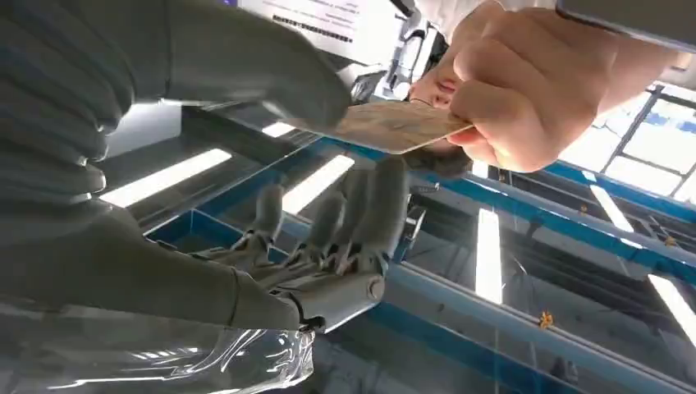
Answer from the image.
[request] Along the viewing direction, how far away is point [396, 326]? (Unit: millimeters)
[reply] about 2234 millimeters
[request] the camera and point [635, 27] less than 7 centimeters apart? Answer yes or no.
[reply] no
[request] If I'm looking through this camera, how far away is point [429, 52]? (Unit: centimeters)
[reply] about 182.5 centimeters
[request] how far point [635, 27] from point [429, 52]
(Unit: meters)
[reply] about 1.843 meters
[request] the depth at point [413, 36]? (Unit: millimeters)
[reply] about 1748 millimeters
